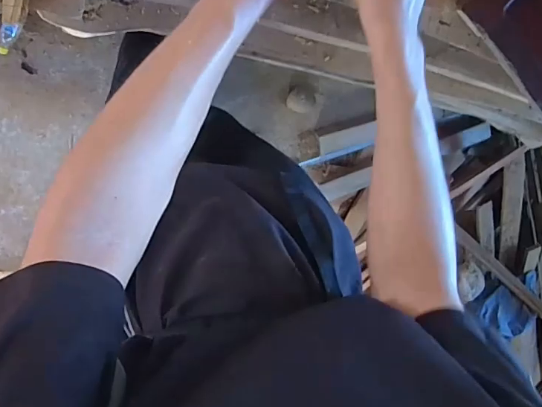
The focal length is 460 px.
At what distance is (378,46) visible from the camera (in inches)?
14.97

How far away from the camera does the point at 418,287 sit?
0.388 m

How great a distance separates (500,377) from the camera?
0.285m

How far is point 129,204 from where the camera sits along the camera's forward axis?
0.301 meters

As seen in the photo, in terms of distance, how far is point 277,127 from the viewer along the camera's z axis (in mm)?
1561

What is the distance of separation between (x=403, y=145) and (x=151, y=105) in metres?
0.218

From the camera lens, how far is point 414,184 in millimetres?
390

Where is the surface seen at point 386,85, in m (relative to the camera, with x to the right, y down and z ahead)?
(0.103, -0.103, 0.387)

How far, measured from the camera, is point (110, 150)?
0.949 ft

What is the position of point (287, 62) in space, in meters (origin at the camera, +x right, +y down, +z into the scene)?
(0.028, -0.228, 0.715)

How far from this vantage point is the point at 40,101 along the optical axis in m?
1.287

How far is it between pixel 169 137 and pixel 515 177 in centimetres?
161.7

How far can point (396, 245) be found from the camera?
1.312ft

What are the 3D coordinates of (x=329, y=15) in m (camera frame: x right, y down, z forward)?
(0.091, -0.282, 0.645)
